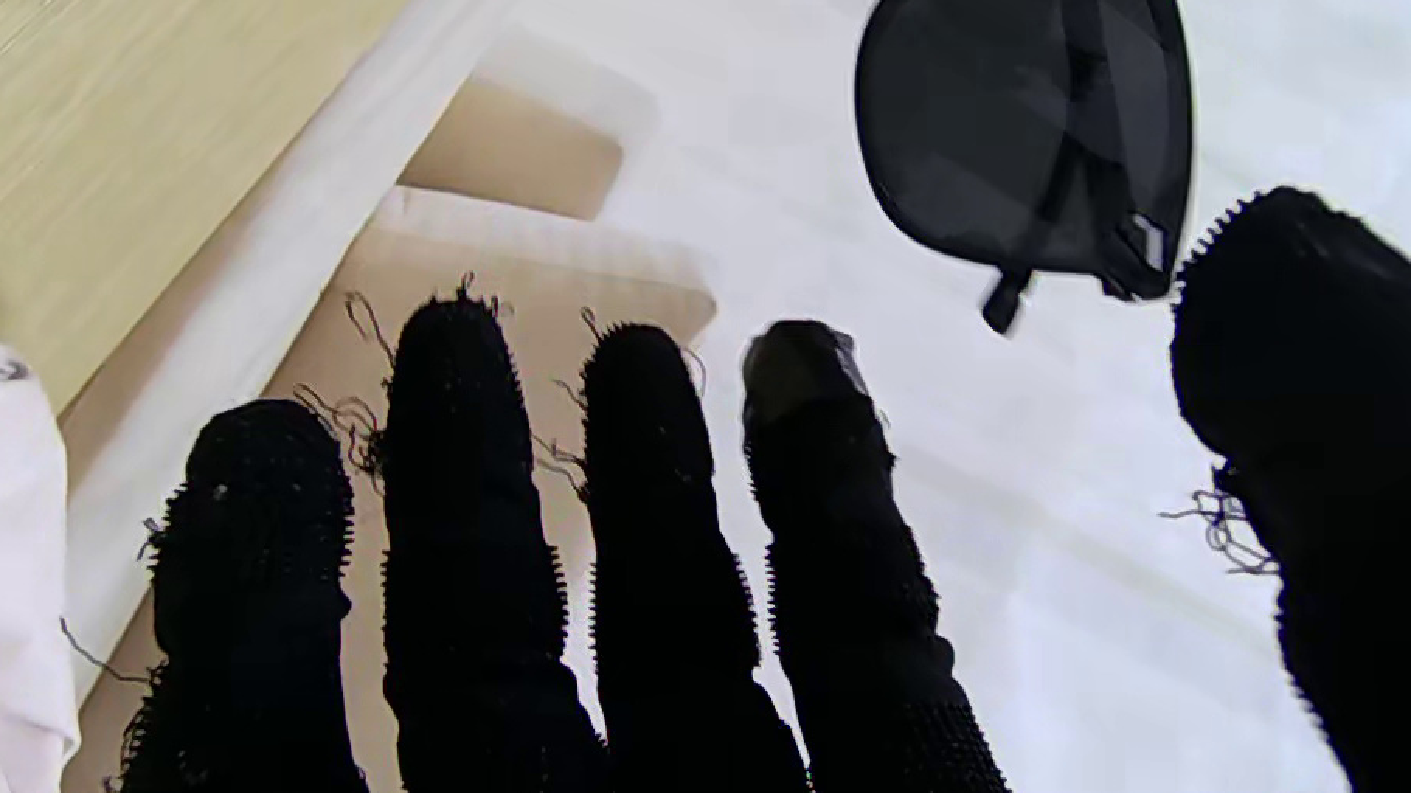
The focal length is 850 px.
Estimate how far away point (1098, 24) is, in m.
0.142
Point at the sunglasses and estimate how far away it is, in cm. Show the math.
Position in the image: (1031, 110)
Endpoints: (865, 36), (1189, 74)
Size in pixels = √((1189 - 865)² + (74 - 36)²) = 326 px
Actual size ≈ 5.5 cm
Distance = focal length · actual size / size in pixels = 850 · 5.5 / 326 = 14.3 cm
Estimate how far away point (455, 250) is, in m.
0.515
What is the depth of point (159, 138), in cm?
35.4
